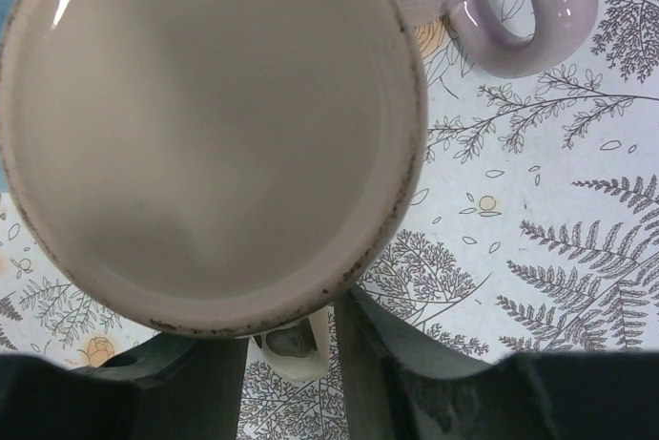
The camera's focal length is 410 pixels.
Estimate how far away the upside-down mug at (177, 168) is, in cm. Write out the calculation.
Physical span ≈ 8.5 cm
Endpoints: (4, 168), (421, 168)
Span in pixels = 421 - 4 = 417 px
Distance = focal length · physical span / span in pixels = 410 · 8.5 / 417 = 8.4 cm
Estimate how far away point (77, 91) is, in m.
0.083
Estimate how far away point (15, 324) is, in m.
0.233
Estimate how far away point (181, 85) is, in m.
0.081
